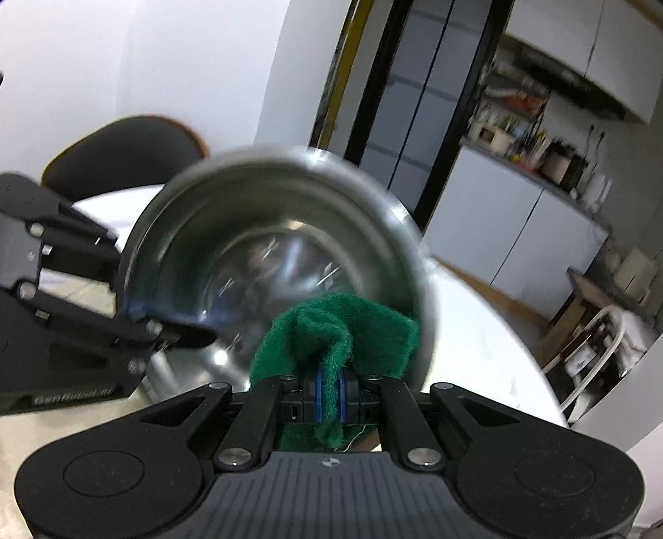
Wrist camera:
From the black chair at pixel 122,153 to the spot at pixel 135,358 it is twenty-six inches.
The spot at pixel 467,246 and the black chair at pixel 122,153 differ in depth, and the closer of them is the black chair at pixel 122,153.
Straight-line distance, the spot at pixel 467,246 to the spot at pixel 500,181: seventeen inches.
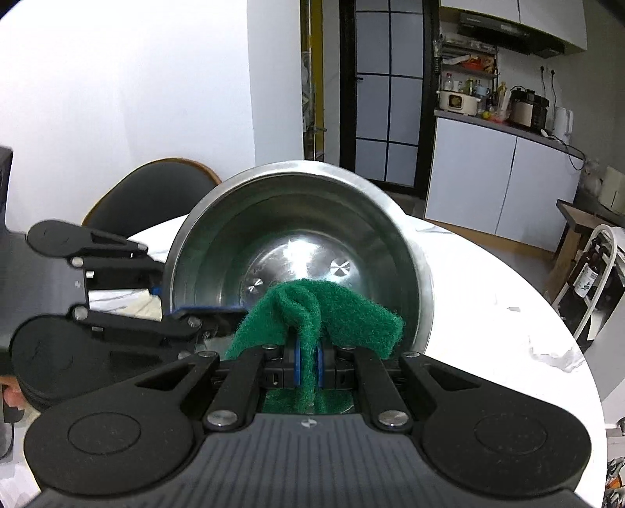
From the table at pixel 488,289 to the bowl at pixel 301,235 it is seven inches.
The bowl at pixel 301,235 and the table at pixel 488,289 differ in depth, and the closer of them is the bowl.
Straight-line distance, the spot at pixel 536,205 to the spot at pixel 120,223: eighty-one inches.
